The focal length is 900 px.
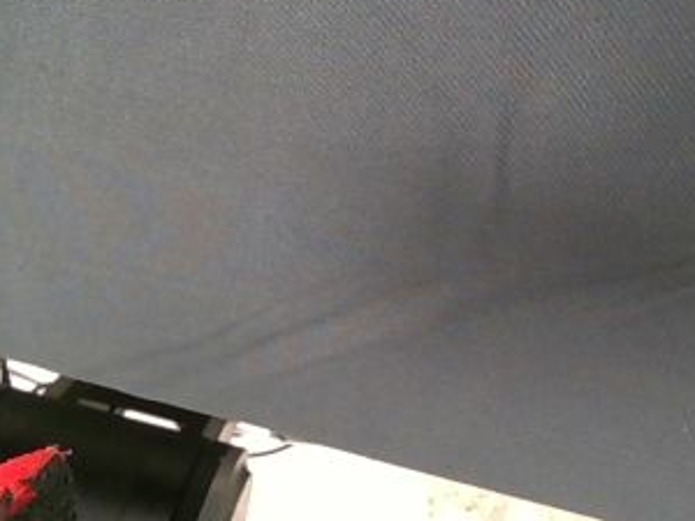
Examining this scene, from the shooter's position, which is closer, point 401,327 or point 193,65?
point 193,65

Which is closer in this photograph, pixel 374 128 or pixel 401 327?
pixel 374 128

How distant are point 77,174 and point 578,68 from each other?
10.3 centimetres

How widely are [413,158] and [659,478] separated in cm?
10.0

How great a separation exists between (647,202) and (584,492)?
83mm

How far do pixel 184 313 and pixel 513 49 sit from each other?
9.5cm

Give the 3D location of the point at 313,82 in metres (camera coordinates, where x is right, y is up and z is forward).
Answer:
(-0.006, 0.033, 0.169)

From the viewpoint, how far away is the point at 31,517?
0.089 m

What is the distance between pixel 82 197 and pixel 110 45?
36 millimetres

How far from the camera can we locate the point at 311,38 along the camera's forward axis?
0.164 meters

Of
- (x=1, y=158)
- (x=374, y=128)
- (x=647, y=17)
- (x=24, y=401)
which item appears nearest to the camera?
(x=647, y=17)

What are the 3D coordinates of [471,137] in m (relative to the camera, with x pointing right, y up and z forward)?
(0.024, 0.023, 0.169)

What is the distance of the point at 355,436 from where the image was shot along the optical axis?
218mm

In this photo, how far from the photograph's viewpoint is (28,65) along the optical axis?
17.8 centimetres

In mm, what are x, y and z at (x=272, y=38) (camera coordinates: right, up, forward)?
(-13, 40, 165)

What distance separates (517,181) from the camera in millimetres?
172

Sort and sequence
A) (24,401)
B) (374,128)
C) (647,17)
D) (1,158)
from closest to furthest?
(647,17) → (374,128) → (1,158) → (24,401)

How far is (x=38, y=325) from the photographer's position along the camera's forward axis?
0.708 ft

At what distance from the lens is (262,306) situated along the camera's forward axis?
0.659ft

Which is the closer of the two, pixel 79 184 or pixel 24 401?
pixel 79 184

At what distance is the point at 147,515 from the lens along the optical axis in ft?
1.596

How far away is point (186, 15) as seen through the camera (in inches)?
6.54

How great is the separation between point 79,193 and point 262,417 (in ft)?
0.225
